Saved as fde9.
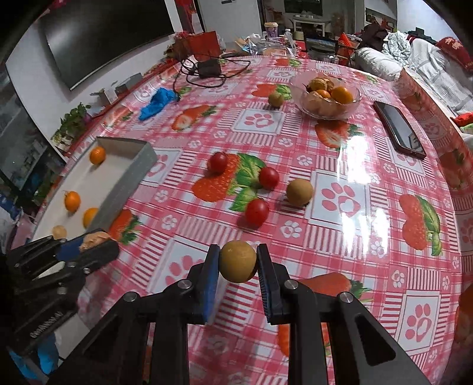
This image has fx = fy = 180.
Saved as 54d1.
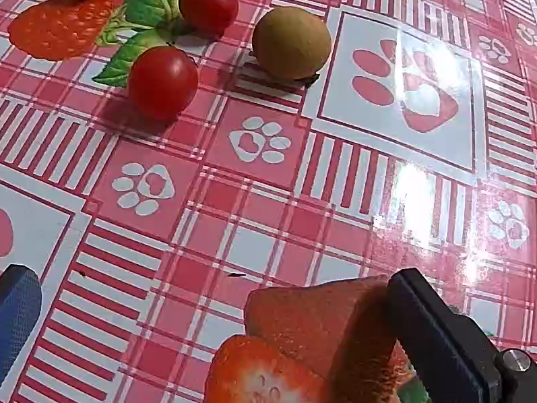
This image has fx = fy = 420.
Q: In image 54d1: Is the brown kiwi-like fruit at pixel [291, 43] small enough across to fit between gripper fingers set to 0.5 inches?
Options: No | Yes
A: No
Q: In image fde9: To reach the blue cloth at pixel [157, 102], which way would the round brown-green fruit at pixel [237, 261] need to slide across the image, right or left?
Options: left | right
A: left
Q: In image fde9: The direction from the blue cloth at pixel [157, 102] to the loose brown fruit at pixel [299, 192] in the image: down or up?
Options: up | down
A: down
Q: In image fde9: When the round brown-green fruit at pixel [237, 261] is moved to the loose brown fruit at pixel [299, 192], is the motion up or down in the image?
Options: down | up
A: up
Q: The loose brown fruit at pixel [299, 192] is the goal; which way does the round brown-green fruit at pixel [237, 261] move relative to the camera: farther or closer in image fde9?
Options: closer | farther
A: farther
